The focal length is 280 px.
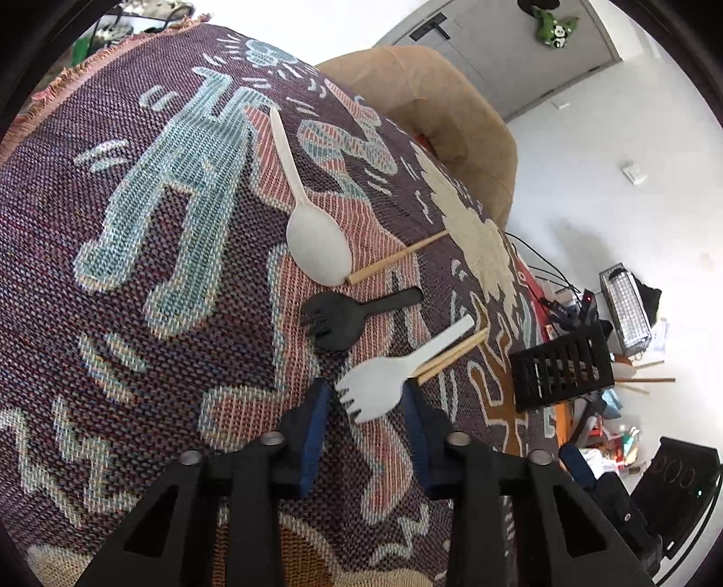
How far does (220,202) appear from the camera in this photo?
122mm

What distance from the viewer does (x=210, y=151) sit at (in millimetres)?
125

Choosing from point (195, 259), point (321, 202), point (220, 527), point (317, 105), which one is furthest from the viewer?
point (317, 105)

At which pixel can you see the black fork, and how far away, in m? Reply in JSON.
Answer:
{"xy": [339, 318], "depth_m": 0.144}

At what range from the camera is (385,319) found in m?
0.17

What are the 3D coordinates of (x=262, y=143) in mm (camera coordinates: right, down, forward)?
(-70, -117, 156)

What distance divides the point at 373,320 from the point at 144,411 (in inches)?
5.15

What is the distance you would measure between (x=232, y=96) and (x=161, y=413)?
0.22m

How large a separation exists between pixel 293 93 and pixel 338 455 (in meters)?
0.31

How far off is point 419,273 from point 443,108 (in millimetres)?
517

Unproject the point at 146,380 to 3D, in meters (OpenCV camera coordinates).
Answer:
(-0.080, 0.024, 0.077)

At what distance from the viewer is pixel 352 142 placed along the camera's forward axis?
237 millimetres

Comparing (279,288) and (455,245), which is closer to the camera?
(279,288)

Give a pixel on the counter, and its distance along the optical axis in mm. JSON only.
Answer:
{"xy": [136, 361], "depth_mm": 76}

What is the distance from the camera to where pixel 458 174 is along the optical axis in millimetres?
558

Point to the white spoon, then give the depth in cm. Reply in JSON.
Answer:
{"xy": [316, 248], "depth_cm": 15.1}

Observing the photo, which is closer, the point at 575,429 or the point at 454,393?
the point at 454,393

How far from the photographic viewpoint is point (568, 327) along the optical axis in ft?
1.73

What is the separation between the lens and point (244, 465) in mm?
64

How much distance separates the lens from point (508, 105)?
1141 millimetres

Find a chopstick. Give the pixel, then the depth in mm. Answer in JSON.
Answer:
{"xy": [452, 357], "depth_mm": 207}

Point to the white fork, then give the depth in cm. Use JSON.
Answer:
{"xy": [377, 386], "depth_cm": 13.6}
